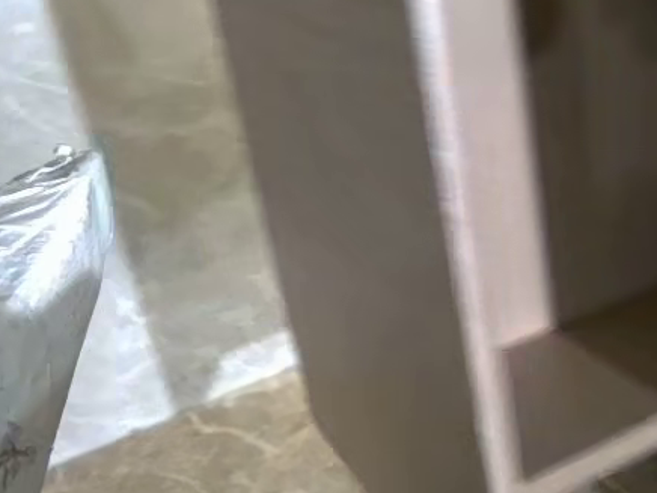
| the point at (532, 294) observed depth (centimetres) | 58.9 |
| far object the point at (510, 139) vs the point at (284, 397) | point at (284, 397) |
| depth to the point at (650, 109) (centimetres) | 56.5 |
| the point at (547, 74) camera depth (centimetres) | 54.1 |
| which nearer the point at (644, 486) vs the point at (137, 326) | point at (644, 486) |
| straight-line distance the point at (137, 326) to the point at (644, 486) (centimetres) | 39.4 |
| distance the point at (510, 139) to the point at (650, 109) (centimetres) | 9.3 |
